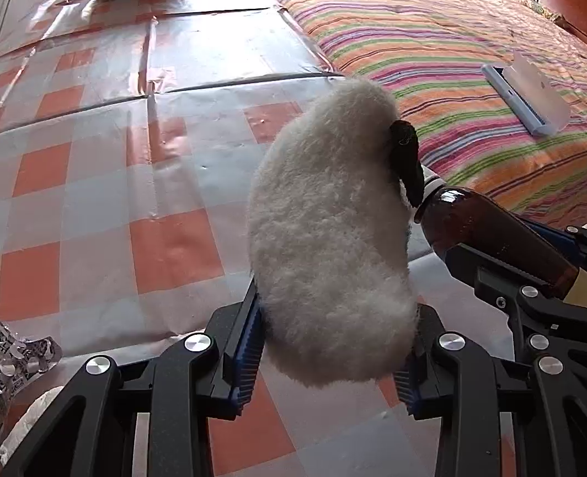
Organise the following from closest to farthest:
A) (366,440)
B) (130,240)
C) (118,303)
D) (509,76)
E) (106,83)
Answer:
1. (366,440)
2. (118,303)
3. (130,240)
4. (106,83)
5. (509,76)

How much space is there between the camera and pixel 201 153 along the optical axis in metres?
0.266

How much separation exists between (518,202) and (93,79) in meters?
0.512

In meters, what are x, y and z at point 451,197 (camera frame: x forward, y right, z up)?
(0.156, 0.078, 0.019)

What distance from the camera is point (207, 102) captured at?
1.009 feet

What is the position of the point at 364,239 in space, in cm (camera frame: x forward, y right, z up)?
(8.4, 1.8, 0.0)

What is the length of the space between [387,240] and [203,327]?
137mm

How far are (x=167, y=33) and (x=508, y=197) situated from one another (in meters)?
0.487

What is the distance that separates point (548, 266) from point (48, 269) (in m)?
0.293

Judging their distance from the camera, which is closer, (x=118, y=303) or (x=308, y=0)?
(x=118, y=303)

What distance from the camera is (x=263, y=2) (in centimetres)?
50.0

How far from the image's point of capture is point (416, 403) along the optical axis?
0.213ft

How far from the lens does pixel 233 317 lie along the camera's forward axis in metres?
0.092

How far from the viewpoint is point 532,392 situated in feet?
0.191

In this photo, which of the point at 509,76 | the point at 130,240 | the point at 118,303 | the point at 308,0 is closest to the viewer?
the point at 118,303

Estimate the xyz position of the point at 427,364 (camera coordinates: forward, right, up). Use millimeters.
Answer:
(72, 31, -31)

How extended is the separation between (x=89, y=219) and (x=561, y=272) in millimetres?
290

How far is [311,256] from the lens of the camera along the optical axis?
8.6 centimetres

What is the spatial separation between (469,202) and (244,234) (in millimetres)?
142

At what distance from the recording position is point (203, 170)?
10.06 inches

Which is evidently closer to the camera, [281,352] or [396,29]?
[281,352]

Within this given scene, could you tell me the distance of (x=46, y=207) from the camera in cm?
21.4

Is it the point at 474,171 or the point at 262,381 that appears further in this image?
the point at 474,171
